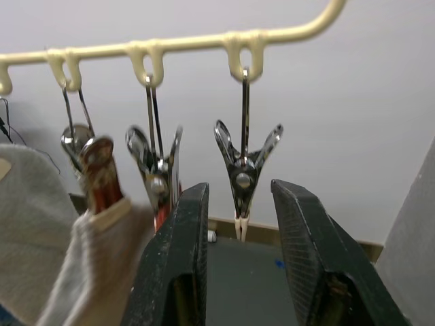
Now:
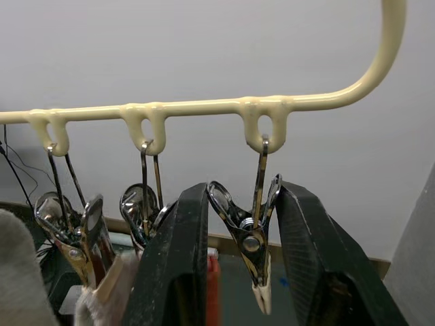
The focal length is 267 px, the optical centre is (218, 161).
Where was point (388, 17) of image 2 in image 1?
out of view
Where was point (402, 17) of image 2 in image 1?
out of view
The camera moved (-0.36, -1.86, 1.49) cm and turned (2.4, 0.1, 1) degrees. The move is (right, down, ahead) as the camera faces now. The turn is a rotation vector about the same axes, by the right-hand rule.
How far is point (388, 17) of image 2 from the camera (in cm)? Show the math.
In image 1: out of view, so can't triangulate
Depth: about 7.3 cm
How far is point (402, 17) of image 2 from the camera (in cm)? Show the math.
In image 1: out of view, so can't triangulate
Depth: about 7.2 cm
